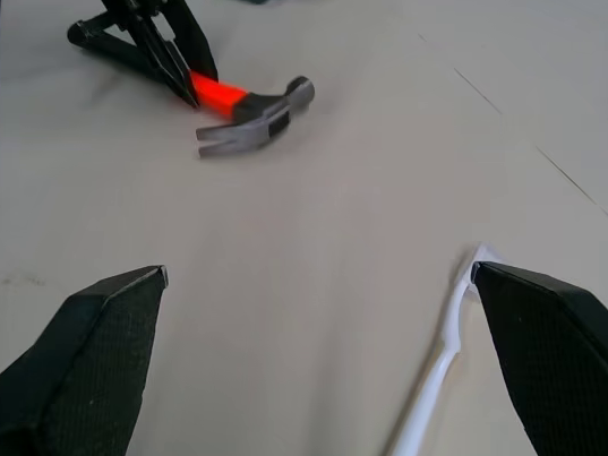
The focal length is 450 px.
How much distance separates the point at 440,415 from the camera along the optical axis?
0.199 metres

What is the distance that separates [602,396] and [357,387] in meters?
0.158

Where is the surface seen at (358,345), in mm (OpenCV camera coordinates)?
(27, 59, 223)

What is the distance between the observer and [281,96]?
323mm

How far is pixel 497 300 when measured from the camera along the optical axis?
9.3 centimetres

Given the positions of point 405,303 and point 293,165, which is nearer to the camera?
point 405,303

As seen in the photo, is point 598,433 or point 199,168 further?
point 199,168

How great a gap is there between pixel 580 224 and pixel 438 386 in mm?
163

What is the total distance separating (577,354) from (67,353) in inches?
2.95

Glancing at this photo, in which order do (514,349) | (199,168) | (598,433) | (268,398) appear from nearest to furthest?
1. (598,433)
2. (514,349)
3. (268,398)
4. (199,168)

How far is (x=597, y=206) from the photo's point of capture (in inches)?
11.79

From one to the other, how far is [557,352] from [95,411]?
7.3 cm

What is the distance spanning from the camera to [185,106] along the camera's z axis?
34.4cm

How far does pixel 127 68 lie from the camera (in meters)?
0.374

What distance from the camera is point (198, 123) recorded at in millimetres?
333

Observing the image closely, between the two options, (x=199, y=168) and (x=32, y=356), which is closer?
(x=32, y=356)

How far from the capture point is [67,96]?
348 mm

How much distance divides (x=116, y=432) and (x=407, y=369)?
169 mm

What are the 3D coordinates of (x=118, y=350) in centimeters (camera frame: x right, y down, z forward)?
(-3.1, 2.1, 7.5)

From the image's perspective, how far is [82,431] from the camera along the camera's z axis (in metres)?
0.062

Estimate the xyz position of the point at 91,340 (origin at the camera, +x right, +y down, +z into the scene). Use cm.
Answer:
(-3.2, 1.7, 6.6)

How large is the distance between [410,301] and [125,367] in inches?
7.38

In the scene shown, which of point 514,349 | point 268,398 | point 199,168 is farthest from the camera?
point 199,168
